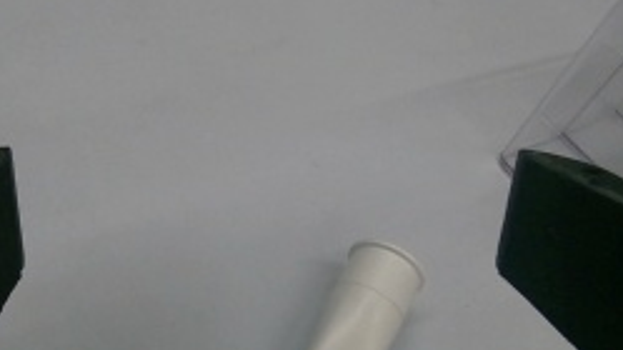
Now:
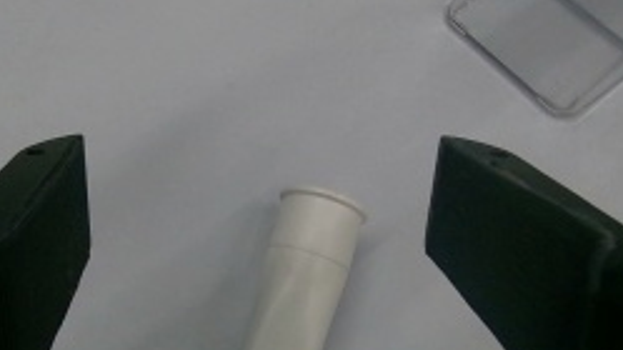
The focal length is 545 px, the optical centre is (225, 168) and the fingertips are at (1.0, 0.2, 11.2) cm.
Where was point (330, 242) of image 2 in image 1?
[394, 289]
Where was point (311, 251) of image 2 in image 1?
[378, 291]
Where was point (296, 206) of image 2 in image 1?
[367, 255]
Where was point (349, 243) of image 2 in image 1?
[408, 296]
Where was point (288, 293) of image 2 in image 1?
[357, 318]
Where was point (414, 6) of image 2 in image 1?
[471, 146]
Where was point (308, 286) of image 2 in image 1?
[373, 317]
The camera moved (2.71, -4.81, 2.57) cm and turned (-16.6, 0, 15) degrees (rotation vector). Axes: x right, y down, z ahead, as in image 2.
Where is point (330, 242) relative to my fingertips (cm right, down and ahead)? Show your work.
In image 1: (394, 289)
Lens distortion: small
Without the rotation = (394, 289) rotated by (16.6, 0, -15) degrees = (397, 84)
Parallax in y = 84 − 242 = -158 px
Pixels from centre = 84 − 168 = -84 px
Depth = (focal length × move down − pixels from centre × move ahead) / parallax = (545 × (-4.81) − (-84) × 2.57) / (-158) = (-2621.45 − (-215.88)) / (-158) = -2405.57 / (-158) = 15.2 cm
Right of the camera = (x − centre x) × depth / focal length = (330 − 225) × 15.2 / 545 = 2.9 cm
Down from the camera = (y − centre y) × depth / focal length = (242 − 168) × 15.2 / 545 = 2.1 cm
From the fingertips = (right, down, depth) − fingertips = (2.9, 2.1, 15.2) − (1.0, 0.2, 11.2) = (1.9, 1.9, 4.0) cm
If I closed now, would that point be between the fingertips? no
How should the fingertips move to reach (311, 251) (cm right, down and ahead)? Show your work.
In image 1: (378, 291)
Lens distortion: small
Without the rotation = (378, 291) rotated by (16.6, 0, -15) degrees = (382, 90)
Parallax in y = 90 − 251 = -161 px
Pixels from centre = 90 − 168 = -78 px
Depth = (focal length × move down − pixels from centre × move ahead) / parallax = (545 × (-4.81) − (-78) × 2.57) / (-161) = (-2621.45 − (-200.46)) / (-161) = -2420.99 / (-161) = 15.0 cm
Right of the camera = (x − centre x) × depth / focal length = (311 − 225) × 15.0 / 545 = 2.4 cm
Down from the camera = (y − centre y) × depth / focal length = (251 − 168) × 15.0 / 545 = 2.3 cm
From the fingertips = (right, down, depth) − fingertips = (2.4, 2.3, 15.0) − (1.0, 0.2, 11.2) = (1.4, 2.1, 3.8) cm
If I closed now, would that point be between the fingertips? no
